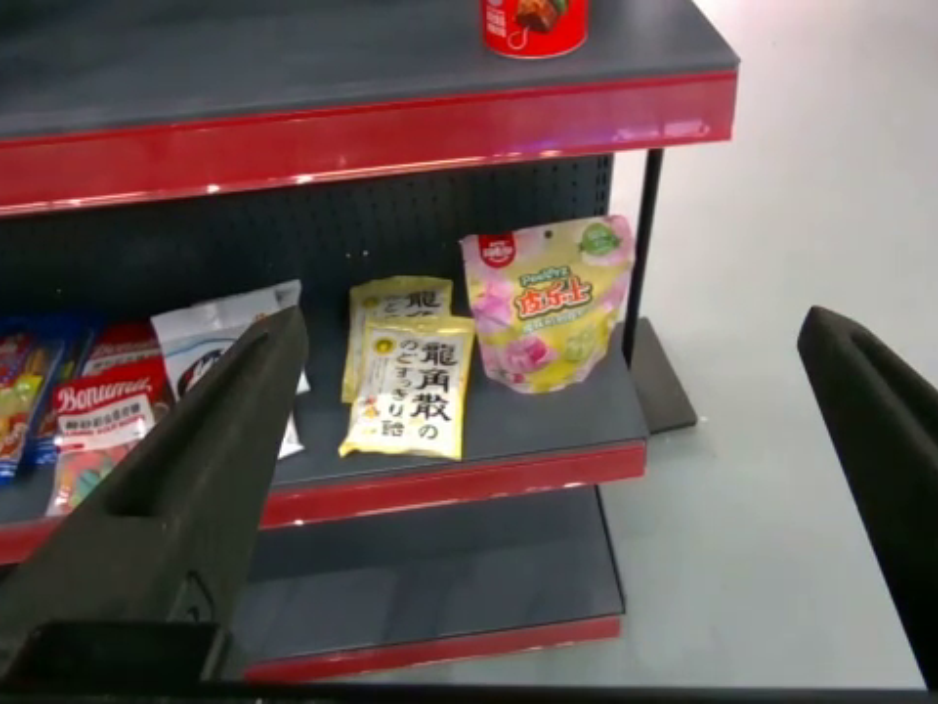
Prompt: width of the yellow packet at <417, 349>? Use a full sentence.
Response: To fit around the yellow packet at <417, 349>, the fingers should spread 11.9 centimeters.

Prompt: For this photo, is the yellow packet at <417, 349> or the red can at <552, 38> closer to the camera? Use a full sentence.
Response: For the yellow packet at <417, 349> versus the red can at <552, 38>, closer to the camera is the red can.

